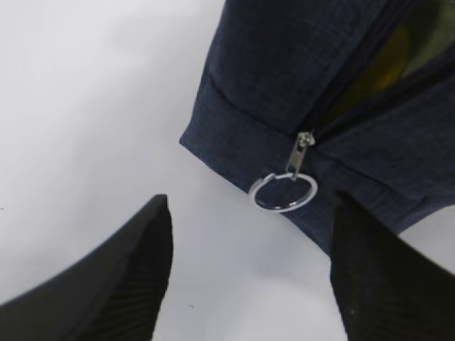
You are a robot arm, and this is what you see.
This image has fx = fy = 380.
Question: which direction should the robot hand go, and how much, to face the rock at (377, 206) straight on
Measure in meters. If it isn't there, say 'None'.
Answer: None

Question: Where in the image do you see the unzipped lunch bag, and how far from the camera (in meters)? If it isn't there, say 'None'.
Answer: (328, 83), 0.128 m

